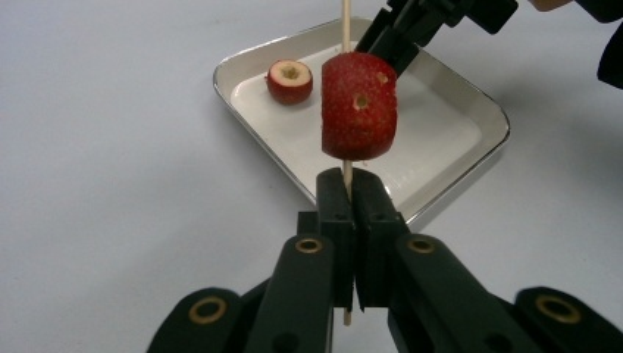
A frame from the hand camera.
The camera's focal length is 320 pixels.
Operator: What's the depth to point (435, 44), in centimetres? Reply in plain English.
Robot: Point (435, 44) appears at a camera distance of 28 cm.
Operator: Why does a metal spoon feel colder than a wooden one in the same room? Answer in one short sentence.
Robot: Metal conducts heat away from your hand faster than wood does.
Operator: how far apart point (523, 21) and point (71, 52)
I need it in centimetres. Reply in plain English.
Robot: The vector from point (523, 21) to point (71, 52) has a length of 41 cm.
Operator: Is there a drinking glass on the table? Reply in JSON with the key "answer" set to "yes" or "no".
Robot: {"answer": "no"}
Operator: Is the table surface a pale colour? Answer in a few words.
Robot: Yes, it's pale.
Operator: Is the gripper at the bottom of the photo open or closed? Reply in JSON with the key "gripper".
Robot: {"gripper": "closed"}
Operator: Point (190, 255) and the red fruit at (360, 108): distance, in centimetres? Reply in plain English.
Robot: Measured in 3D, the distance from point (190, 255) to the red fruit at (360, 108) is 11 cm.
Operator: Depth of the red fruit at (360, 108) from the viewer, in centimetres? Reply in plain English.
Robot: The range from the camera to the red fruit at (360, 108) is 8 cm.
